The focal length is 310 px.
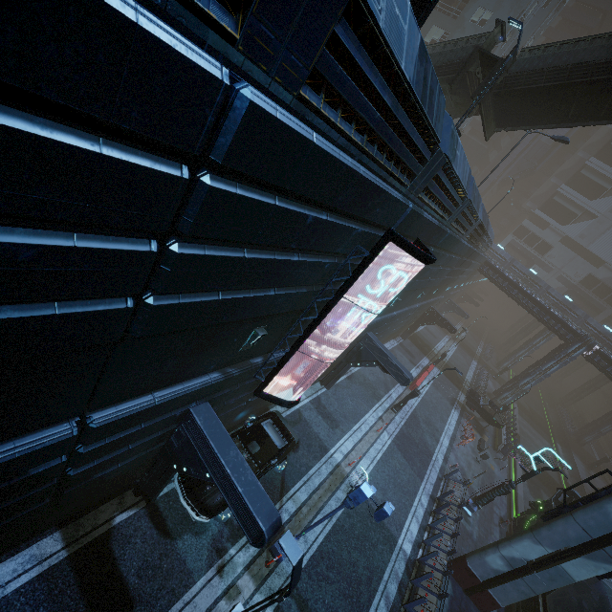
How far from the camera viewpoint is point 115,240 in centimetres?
320

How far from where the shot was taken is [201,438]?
310 inches

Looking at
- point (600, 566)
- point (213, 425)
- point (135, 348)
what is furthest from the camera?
point (600, 566)

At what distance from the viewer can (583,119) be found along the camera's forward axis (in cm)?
1494

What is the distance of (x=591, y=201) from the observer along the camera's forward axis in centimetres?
5978

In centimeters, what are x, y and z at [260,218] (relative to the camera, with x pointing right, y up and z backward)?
(-64, 124, -434)

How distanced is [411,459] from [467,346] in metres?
35.1

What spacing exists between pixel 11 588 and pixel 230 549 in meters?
5.74

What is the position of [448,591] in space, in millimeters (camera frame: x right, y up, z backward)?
(6635, -13336, -14297)

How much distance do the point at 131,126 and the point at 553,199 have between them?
3271 inches

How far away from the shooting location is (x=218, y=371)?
8133mm

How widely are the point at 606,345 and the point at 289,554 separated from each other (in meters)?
54.3

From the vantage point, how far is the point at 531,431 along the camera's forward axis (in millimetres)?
40469

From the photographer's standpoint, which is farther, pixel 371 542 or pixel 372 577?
pixel 371 542

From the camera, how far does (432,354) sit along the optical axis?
3709 centimetres

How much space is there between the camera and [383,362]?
1764cm

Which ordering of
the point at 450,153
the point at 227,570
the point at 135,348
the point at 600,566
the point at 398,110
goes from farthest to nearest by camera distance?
1. the point at 600,566
2. the point at 227,570
3. the point at 450,153
4. the point at 398,110
5. the point at 135,348

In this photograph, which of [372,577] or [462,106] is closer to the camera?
[372,577]

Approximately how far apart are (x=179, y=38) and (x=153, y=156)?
0.94m

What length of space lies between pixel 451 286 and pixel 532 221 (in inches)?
2009

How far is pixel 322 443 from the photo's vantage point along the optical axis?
1653 cm

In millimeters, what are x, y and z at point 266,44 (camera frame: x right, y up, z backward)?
(-404, 2663, -3115)

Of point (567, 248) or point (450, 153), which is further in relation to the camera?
point (567, 248)
